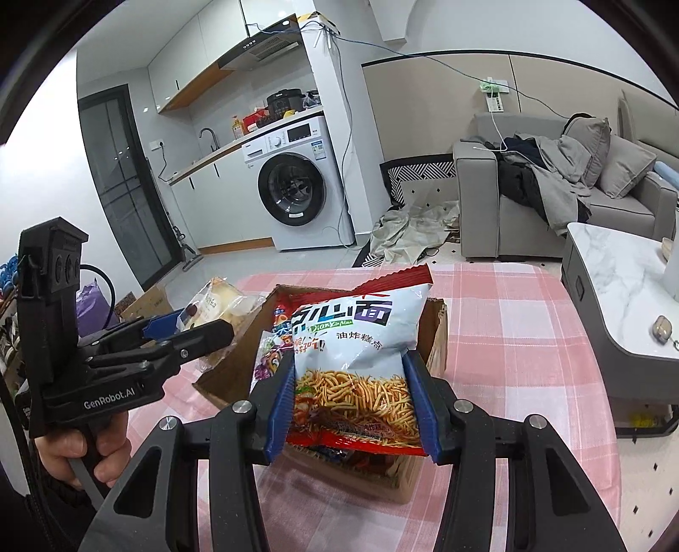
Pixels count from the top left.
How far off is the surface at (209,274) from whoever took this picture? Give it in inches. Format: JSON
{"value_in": 95.7}
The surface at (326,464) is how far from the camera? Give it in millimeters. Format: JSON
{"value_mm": 154}
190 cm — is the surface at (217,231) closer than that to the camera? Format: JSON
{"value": false}
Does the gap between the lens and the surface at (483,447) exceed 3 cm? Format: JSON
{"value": true}
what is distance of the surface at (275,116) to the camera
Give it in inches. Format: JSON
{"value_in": 74.7}
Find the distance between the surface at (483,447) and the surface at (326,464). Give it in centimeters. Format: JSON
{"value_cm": 13.5}
